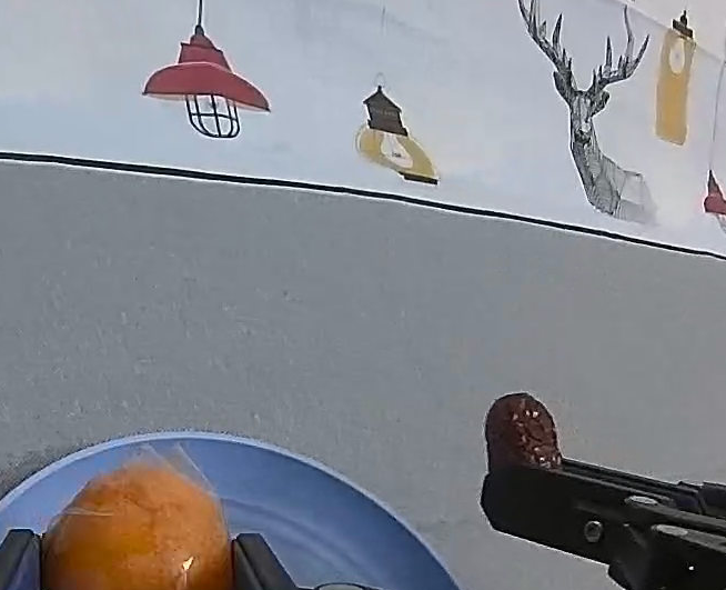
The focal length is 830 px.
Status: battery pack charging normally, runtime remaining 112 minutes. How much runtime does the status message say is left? The status message says 112 minutes of runtime remain.
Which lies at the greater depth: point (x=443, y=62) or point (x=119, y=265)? point (x=443, y=62)
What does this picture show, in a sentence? It shows a robot gripper around an orange, plastic-wrapped round object at a blue plate, with a grey surface and a printed lamp-and-deer pattern behind it.
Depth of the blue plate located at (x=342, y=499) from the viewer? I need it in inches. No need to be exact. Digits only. 12
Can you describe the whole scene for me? A round orange object in clear plastic wrap sits between two dark gripper fingers, over a blue plate on a grey surface. To the right, another black mechanical part is next to a reddish-brown, rounded object. Along the top is a pale printed border with pictures of hanging lamps and a deer with antlers.
